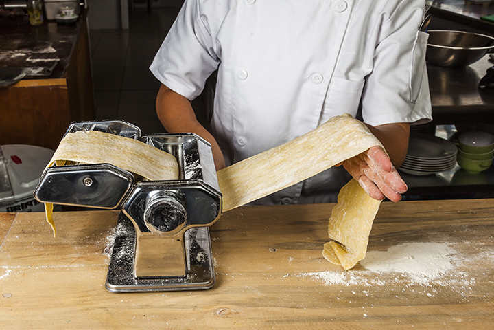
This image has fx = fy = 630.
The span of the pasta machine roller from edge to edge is 22 cm.
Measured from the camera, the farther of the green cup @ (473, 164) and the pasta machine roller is the green cup.
